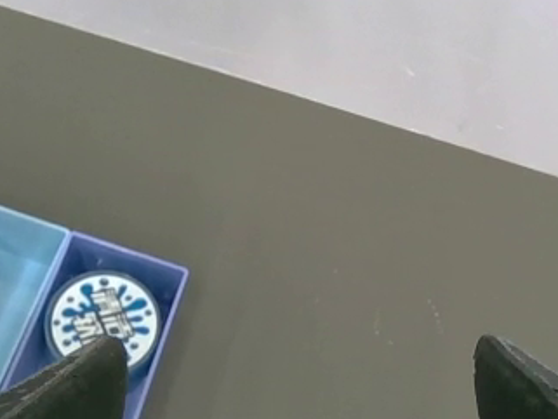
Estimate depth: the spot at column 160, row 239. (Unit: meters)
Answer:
Roughly 0.497 m
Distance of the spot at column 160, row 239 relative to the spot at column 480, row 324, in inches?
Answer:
Roughly 9.9 in
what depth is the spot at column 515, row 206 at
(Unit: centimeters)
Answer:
Roughly 57.1 cm
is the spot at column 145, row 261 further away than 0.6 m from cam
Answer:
No
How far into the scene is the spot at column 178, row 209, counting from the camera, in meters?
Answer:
Roughly 0.511 m
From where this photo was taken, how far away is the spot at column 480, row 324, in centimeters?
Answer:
Roughly 51.5 cm
